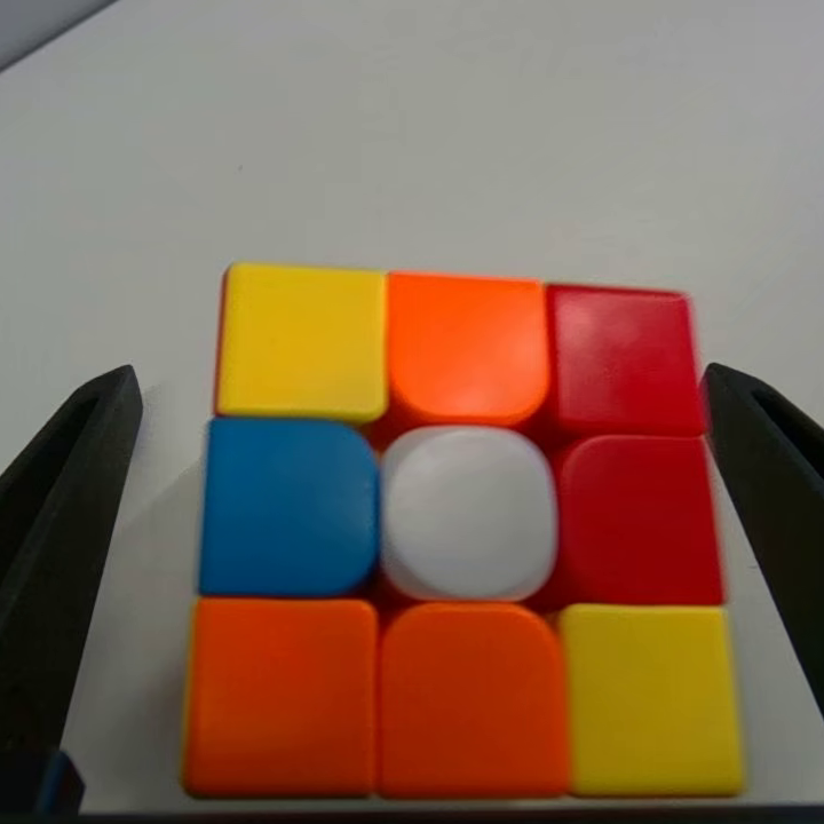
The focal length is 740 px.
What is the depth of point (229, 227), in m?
0.155
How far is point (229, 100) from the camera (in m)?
0.165
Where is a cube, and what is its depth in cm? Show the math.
Position in the image: (283, 654)
Opposite edges: (187, 697), (374, 699)
Span in the image = √((374 - 187)² + (699 - 697)²) = 187 px
True span ≈ 1.9 cm
Distance from the camera = focal length × true span / span in the image = 740 × 1.9 / 187 = 7.5 cm
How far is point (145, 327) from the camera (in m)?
0.146
